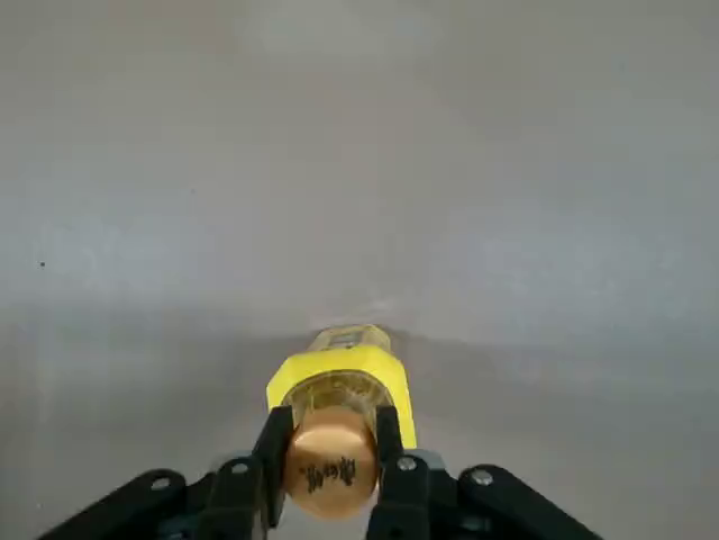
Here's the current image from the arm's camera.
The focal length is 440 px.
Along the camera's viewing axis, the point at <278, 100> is 35.9 centimetres out.
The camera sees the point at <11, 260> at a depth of 35.6 centimetres.
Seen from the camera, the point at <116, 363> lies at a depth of 34.8 centimetres.
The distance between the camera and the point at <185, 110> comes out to 36.0 centimetres.
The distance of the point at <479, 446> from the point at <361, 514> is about 10.5 centimetres.
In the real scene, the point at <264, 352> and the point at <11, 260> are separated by 22.4 centimetres, point to point.
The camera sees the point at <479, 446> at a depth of 33.9 centimetres.
